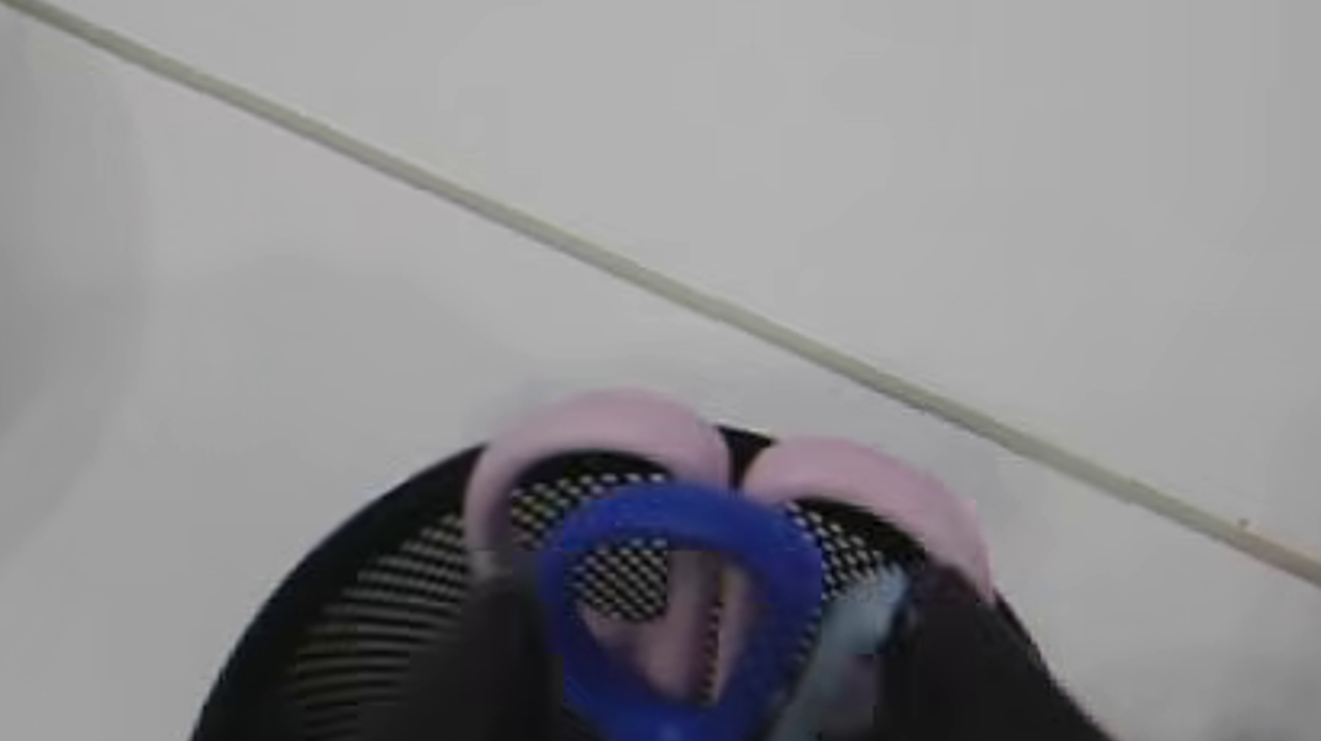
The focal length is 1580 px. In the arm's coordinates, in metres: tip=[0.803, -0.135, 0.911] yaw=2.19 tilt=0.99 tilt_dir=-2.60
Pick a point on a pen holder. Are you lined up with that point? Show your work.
Pen holder: at (336, 655)
Spot straight below the gripper: (668, 733)
Gap right in the image ≈ -0.032 m
Gap up in the image ≈ 0.009 m
Image right, in the arm's axes = (cos(yaw), sin(yaw)) = (cos(2.19), sin(2.19)) = (-0.580, 0.814)
Image up, in the arm's axes = (-sin(yaw), cos(yaw)) = (-0.814, -0.580)
Move = gap right * image right + gap up * image up = -0.032 * (-0.580, 0.814) + 0.009 * (-0.814, -0.580) = (0.011, -0.031) m
New position = tip + move = (0.803, -0.135) + (0.011, -0.031) = (0.814, -0.166) m
Distance to move = sqrt(0.011^2 + (-0.031)^2) = 0.033 m
Lined up (within 0.02 m)? 0.033 >= 0.02, so no
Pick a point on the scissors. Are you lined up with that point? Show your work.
Scissors: at (671, 668)
Spot straight below the gripper: (668, 733)
Gap right in the image ≈ 0.000 m
Gap up in the image ≈ 0.006 m
Image right, in the arm's axes = (cos(yaw), sin(yaw)) = (cos(2.19), sin(2.19)) = (-0.580, 0.814)
Image up, in the arm's axes = (-sin(yaw), cos(yaw)) = (-0.814, -0.580)
Move = gap right * image right + gap up * image up = 0.000 * (-0.580, 0.814) + 0.006 * (-0.814, -0.580) = (-0.005, -0.003) m
New position = tip + move = (0.803, -0.135) + (-0.005, -0.003) = (0.798, -0.138) m
Distance to move = sqrt((-0.005)^2 + (-0.003)^2) = 0.006 m
Lined up (within 0.02 m)? 0.006 < 0.02, so yes
